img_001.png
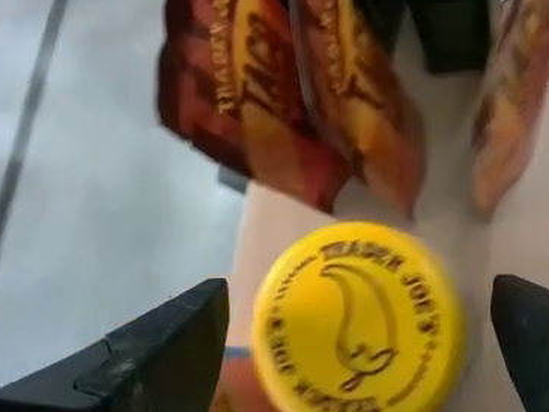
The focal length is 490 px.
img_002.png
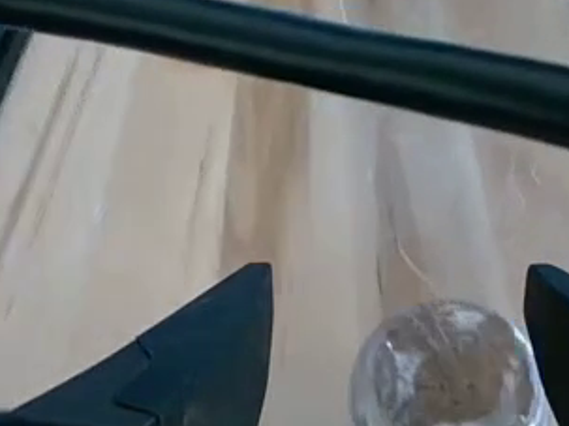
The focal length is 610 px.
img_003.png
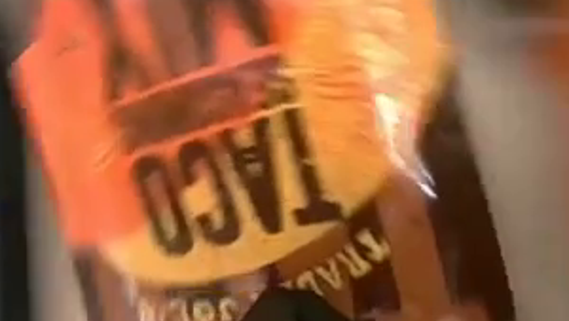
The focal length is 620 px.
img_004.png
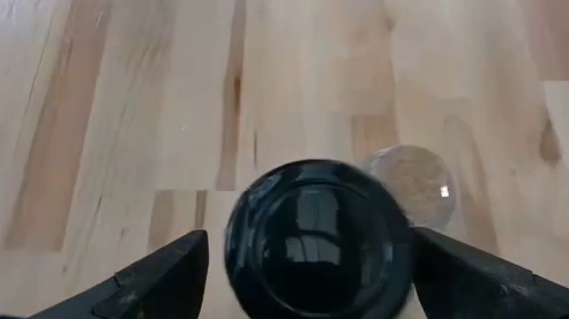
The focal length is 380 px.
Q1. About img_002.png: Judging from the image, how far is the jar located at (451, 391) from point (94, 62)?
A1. 8.6 inches.

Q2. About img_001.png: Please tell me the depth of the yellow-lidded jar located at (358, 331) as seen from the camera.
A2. 4.2 inches.

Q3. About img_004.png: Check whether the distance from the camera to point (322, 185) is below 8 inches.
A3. Yes.

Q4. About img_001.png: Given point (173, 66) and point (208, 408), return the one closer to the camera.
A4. Point (208, 408).

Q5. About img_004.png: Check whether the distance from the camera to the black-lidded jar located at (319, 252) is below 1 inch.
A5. No.

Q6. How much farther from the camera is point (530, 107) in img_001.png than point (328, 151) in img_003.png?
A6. 1.8 inches.

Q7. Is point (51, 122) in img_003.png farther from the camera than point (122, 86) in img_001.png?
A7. No.

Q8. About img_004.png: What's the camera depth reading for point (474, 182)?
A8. 8.1 inches.

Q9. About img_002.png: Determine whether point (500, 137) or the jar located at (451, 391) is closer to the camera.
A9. The jar located at (451, 391).

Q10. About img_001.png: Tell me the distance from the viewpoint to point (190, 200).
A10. 56.0 inches.

